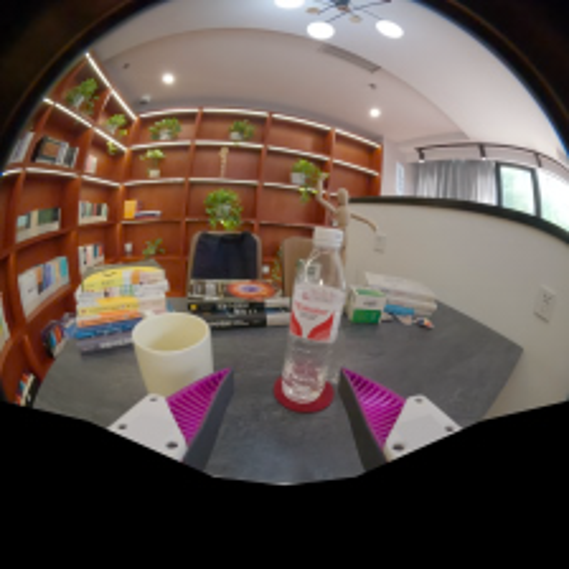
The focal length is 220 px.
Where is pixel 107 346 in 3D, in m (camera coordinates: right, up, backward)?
(-0.315, -0.112, -0.284)

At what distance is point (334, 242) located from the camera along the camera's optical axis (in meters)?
0.218

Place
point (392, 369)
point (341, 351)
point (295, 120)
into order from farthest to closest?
point (295, 120)
point (341, 351)
point (392, 369)

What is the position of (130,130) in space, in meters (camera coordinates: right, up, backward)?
(-1.728, 1.708, -1.505)

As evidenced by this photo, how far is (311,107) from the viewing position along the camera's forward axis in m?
1.932

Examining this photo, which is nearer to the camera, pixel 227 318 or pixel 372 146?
pixel 227 318

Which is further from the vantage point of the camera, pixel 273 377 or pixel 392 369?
pixel 392 369

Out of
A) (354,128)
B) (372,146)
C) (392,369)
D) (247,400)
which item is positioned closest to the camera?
(247,400)

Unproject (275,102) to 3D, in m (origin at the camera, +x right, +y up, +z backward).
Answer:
(-0.112, 2.027, -1.859)

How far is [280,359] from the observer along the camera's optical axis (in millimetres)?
364

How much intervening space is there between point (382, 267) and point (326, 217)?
1519mm

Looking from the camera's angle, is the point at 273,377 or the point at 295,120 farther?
the point at 295,120

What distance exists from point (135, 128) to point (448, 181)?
394.3cm

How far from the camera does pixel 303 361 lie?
0.803ft

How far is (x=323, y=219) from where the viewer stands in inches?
98.41

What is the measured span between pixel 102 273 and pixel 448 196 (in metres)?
3.333

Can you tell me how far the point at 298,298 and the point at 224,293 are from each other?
31.9cm

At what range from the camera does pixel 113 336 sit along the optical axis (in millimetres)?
300

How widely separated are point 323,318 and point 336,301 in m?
0.022

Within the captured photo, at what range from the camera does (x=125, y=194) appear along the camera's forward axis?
187.3 centimetres

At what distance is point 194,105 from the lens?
1.650m

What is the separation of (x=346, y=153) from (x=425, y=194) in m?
1.298

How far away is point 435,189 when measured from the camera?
235.3 centimetres
